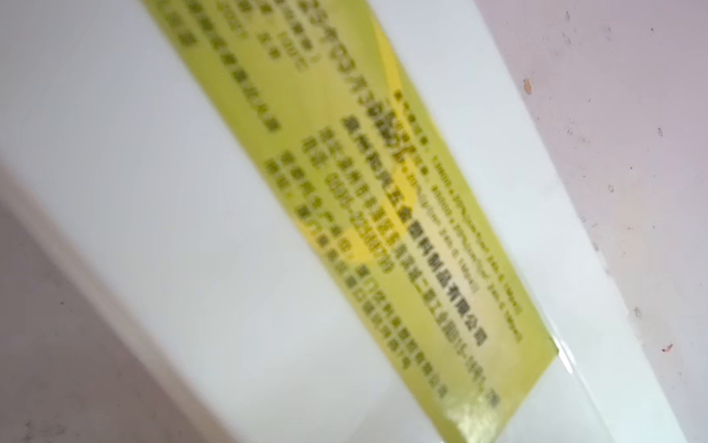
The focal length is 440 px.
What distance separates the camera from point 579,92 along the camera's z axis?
240 mm

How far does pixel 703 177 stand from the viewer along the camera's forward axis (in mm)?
285

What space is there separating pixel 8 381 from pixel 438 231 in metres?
0.112

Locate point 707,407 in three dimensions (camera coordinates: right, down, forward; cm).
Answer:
(22.9, 11.2, 23.3)

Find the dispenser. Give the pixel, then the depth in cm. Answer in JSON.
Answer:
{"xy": [203, 181], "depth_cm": 6.3}

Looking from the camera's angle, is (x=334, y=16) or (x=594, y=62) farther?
(x=594, y=62)

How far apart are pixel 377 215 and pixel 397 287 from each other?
0.44 inches

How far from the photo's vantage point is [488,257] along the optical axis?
80mm

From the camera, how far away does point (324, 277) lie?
67 mm

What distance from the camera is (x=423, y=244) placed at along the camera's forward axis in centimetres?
7.3

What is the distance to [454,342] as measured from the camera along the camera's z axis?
7.4cm

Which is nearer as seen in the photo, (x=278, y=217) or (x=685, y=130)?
(x=278, y=217)

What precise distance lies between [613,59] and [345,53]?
0.260 m

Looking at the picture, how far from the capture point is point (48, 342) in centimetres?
12.8

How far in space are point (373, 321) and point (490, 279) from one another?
1.00 inches

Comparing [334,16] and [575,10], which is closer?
[334,16]

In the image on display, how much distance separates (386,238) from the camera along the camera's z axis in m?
0.070

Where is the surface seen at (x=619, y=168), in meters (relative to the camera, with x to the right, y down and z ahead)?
(0.159, -0.031, 0.242)
